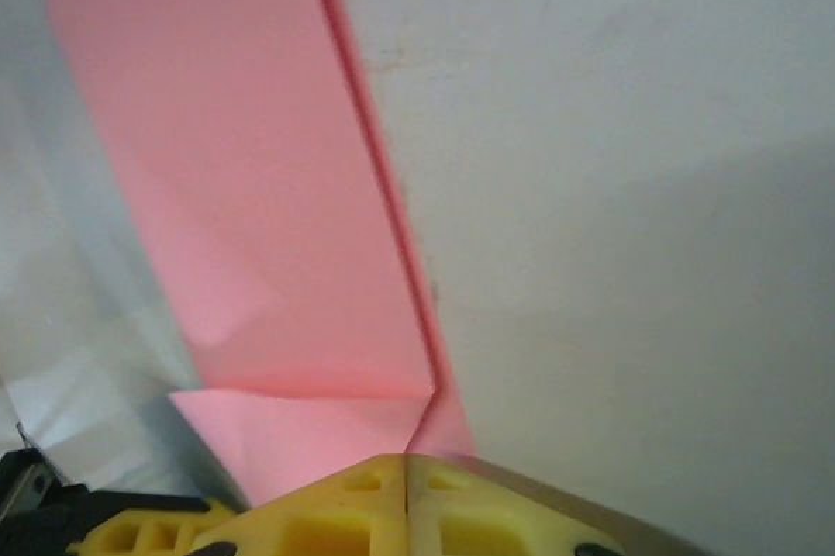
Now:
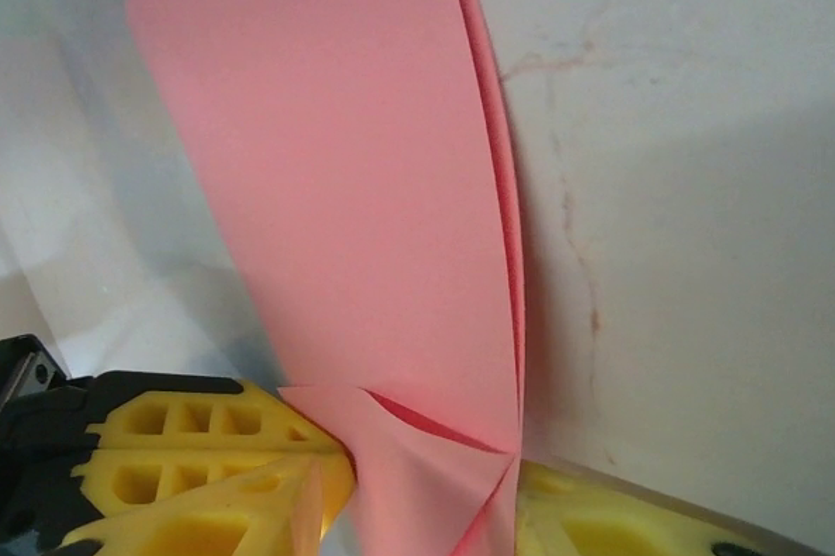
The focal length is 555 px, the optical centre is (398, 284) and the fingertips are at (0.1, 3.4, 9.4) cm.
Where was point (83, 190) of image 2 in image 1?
[31, 220]
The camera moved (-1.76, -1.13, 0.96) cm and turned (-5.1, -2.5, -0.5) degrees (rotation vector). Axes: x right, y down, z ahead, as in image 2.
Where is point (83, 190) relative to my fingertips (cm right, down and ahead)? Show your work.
In image 1: (31, 220)
Lens distortion: small, but there's too little parallax to triangulate reliably
Depth ≈ 26.0 cm
Right of the camera = (x - centre x) * depth / focal length = (83 - 398) * 26.0 / 555 = -14.8 cm
Down from the camera = (y - centre y) * depth / focal length = (190 - 284) * 26.0 / 555 = -4.4 cm
Offset = (right, down, depth) - fingertips = (-14.8, -4.4, 26.0) - (0.1, 3.4, 9.4) = (-14.9, -7.8, 16.6) cm
If I closed now, would that point be between the fingertips? no
